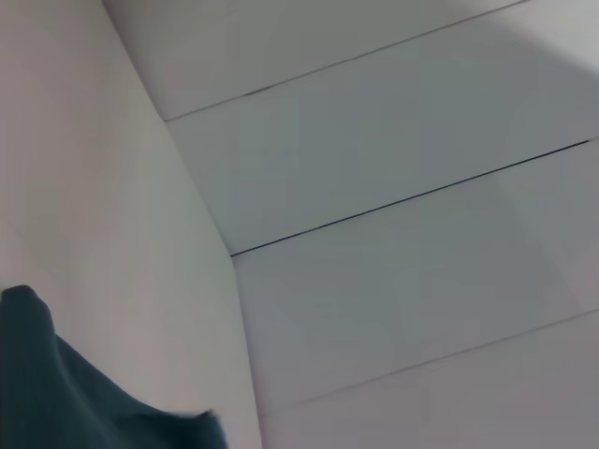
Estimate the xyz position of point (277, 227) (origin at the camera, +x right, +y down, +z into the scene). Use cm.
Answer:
(-3.3, -0.2, 121.8)

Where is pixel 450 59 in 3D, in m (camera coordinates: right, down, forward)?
(0.280, -0.301, 1.020)

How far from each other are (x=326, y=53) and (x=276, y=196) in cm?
31.6

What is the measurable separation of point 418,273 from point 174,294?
0.558 m

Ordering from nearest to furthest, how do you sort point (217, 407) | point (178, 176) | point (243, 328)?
point (217, 407) < point (178, 176) < point (243, 328)

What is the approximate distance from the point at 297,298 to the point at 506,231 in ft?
1.423

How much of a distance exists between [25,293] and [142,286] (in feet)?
0.785

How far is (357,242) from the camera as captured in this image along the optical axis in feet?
3.926

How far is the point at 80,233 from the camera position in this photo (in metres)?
0.487

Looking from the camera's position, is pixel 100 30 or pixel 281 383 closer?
pixel 100 30

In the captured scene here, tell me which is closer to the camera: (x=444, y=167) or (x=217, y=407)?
(x=217, y=407)

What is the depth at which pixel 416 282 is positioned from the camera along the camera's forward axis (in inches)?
43.32

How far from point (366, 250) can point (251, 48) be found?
47.6 cm

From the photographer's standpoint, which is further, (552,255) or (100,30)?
(552,255)

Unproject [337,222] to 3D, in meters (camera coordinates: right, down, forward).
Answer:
(0.097, -0.014, 1.242)

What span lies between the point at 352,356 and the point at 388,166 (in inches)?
15.41

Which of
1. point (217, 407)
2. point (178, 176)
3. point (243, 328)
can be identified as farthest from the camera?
point (243, 328)

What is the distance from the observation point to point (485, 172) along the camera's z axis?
122.3 centimetres

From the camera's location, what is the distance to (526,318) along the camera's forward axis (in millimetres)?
1002

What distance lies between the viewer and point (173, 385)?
0.601m

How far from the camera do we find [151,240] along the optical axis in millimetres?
686

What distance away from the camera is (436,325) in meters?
1.030

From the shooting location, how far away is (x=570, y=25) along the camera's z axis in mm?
1031
